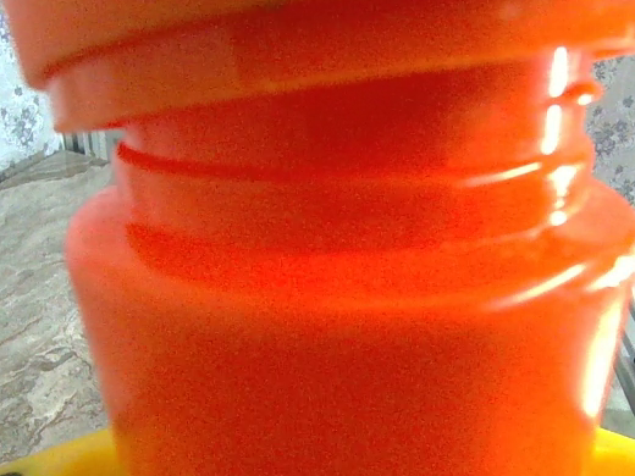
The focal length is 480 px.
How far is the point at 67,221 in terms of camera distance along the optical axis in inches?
20.95

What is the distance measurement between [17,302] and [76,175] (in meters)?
0.243

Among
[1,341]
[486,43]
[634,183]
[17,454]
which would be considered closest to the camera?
[486,43]

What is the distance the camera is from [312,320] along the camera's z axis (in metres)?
0.044

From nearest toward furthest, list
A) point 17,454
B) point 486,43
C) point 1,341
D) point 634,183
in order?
point 486,43 < point 17,454 < point 1,341 < point 634,183

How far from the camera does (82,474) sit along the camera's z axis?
0.221ft

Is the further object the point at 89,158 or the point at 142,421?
the point at 89,158

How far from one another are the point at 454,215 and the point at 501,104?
1.2 centimetres

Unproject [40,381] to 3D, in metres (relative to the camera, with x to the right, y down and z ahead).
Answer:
(-0.202, 0.105, 0.359)

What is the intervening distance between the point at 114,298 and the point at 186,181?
1.4cm

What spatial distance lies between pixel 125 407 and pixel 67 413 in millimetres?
339

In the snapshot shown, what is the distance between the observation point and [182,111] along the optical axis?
0.048 metres

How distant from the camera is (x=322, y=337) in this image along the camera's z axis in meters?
0.044

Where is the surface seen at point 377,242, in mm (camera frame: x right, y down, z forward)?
(6, 0, 48)

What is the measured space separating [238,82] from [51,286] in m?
0.467

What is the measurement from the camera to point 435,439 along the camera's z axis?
4.7 cm

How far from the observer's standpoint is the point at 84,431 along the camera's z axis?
330 millimetres

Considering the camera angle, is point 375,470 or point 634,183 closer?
point 375,470

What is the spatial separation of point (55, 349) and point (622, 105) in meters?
0.657

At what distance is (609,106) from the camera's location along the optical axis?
0.569 metres

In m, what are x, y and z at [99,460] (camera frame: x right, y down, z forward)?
(-0.031, 0.032, 0.070)

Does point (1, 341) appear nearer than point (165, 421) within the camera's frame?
No

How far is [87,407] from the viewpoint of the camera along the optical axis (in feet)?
1.137
